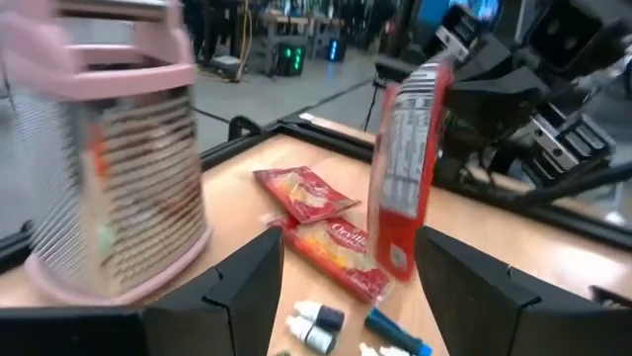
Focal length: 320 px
Someone named the side of the red popcorn packet @ column 328, row 240 that the perforated shiny metal grater @ column 106, row 124 is on and got it right. Which side did they name, left or right?
left
If the robot pushed the red popcorn packet @ column 328, row 240 sideways toward the perforated shiny metal grater @ column 106, row 124, would it push to the left or right, as seen by the camera?
left
Scrolling through this picture from its upper end, which of the red popcorn packet @ column 328, row 240 or the perforated shiny metal grater @ column 106, row 124 do you come across first?
the perforated shiny metal grater
Viewed upside down, would the red snack packet @ column 308, row 197 look higher in the photo than the perforated shiny metal grater @ column 106, row 124?
yes
A helper must lay a rope straight from the camera to one object. Which requires the shortest rope, the red popcorn packet @ column 328, row 240 or the perforated shiny metal grater @ column 106, row 124?
the perforated shiny metal grater
